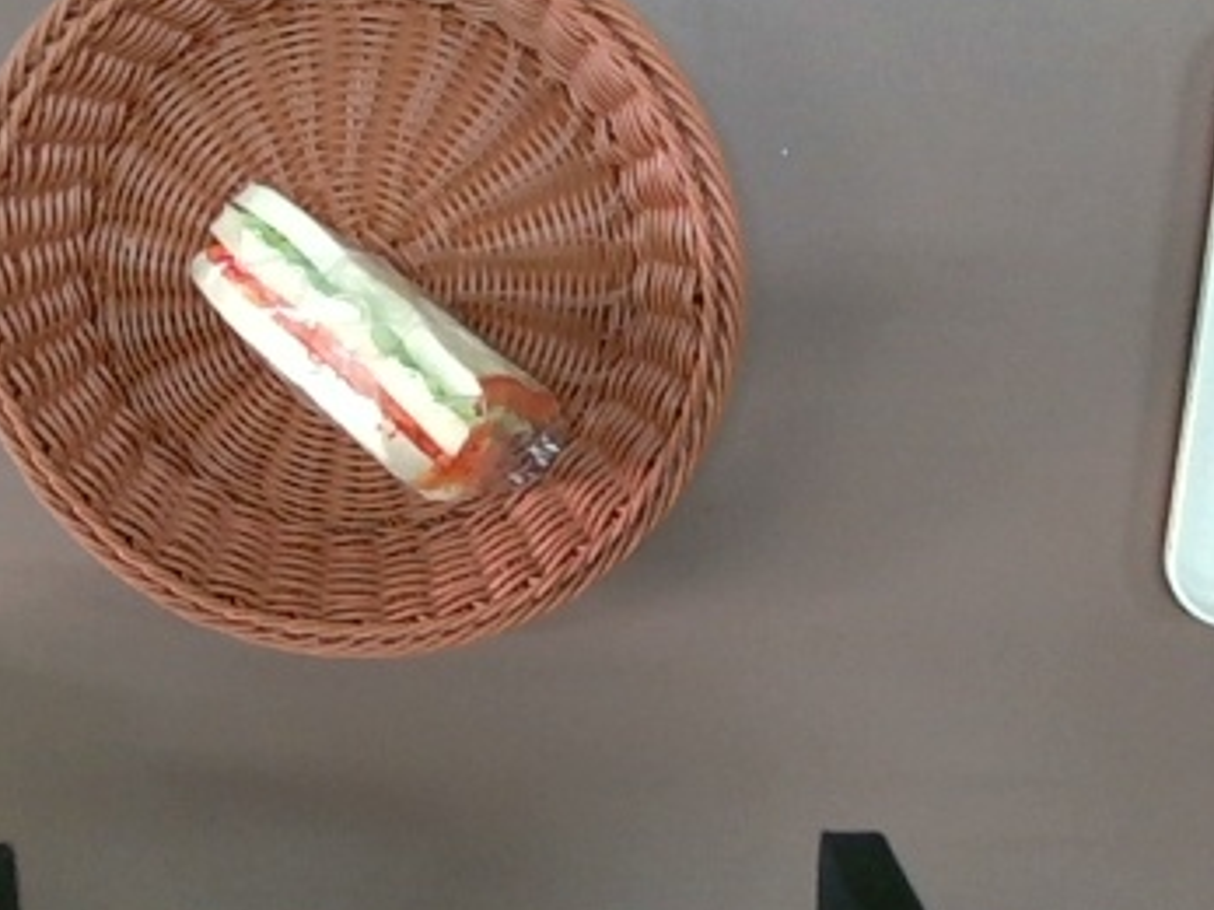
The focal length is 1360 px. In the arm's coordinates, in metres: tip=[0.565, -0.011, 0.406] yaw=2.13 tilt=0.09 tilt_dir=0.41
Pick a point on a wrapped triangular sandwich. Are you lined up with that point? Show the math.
Wrapped triangular sandwich: pixel (365, 344)
Where the gripper would land: (488, 238)
Gap right in the picture ~ -0.042 m
Gap up in the picture ~ -0.023 m
Picture right, in the arm's axes = (cos(yaw), sin(yaw)) = (cos(2.13), sin(2.13)) = (-0.531, 0.848)
Picture up, in the arm's axes = (-sin(yaw), cos(yaw)) = (-0.848, -0.531)
Move = gap right * picture right + gap up * picture up = -0.042 * (-0.531, 0.848) + (-0.023) * (-0.848, -0.531) = (0.042, -0.023) m
Target = tip + move = (0.565, -0.011) + (0.042, -0.023) = (0.607, -0.034) m
Distance to move = sqrt(0.042**2 + (-0.023)**2) = 0.048 m
Lined up (within 0.02 m)? 0.048 >= 0.02, so no
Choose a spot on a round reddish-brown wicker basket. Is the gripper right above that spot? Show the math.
Round reddish-brown wicker basket: pixel (78, 393)
Where the gripper would land: (488, 238)
Gap right in the picture ~ -0.166 m
Gap up in the picture ~ -0.059 m
Picture right, in the arm's axes = (cos(yaw), sin(yaw)) = (cos(2.13), sin(2.13)) = (-0.531, 0.848)
Picture up, in the arm's axes = (-sin(yaw), cos(yaw)) = (-0.848, -0.531)
Move = gap right * picture right + gap up * picture up = -0.166 * (-0.531, 0.848) + (-0.059) * (-0.848, -0.531) = (0.138, -0.109) m
Target = tip + move = (0.565, -0.011) + (0.138, -0.109) = (0.703, -0.120) m
Distance to move = sqrt(0.138**2 + (-0.109)**2) = 0.176 m
Lined up (within 0.02 m)? 0.176 >= 0.02, so no
